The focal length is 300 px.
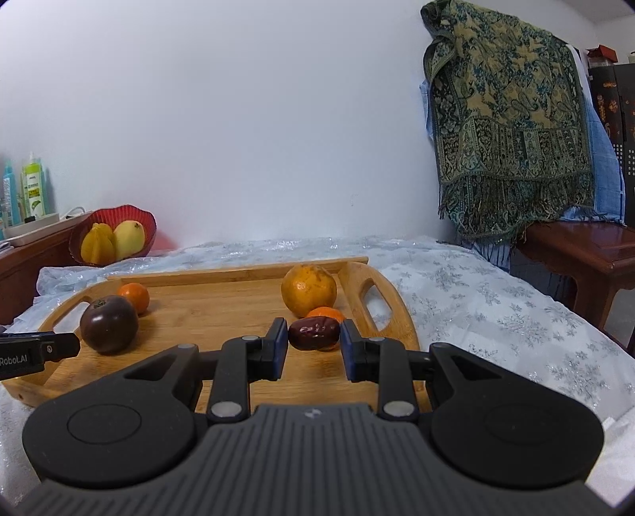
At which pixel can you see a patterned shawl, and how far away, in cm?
(508, 119), 56.6 cm

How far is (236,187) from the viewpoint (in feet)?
2.222

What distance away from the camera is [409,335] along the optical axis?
198 mm

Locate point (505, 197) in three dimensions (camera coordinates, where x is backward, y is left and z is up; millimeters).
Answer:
(-585, -450, 131)

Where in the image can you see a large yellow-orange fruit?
(308, 290)

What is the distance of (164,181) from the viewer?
0.657 metres

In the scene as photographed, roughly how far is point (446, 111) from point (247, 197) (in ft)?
1.755

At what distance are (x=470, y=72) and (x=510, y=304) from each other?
1.841 feet

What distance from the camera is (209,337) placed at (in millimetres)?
255

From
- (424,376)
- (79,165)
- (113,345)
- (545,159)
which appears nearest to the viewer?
(424,376)

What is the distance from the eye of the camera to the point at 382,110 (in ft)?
2.124

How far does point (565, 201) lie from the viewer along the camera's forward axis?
56.4 cm

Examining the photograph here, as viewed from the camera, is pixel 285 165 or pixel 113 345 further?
pixel 285 165

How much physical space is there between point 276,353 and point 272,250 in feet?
1.484

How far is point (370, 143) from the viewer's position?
0.670 meters

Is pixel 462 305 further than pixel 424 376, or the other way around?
pixel 462 305

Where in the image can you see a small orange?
(326, 314)

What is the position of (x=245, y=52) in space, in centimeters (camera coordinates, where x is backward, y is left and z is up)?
(-58.3, 16.9, 48.8)

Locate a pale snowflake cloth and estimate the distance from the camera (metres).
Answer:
(496, 318), 0.267 metres

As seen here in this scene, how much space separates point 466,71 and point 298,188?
0.518 m

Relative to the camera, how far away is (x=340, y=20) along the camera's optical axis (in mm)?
570

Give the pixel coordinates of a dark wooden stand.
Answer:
(584,254)
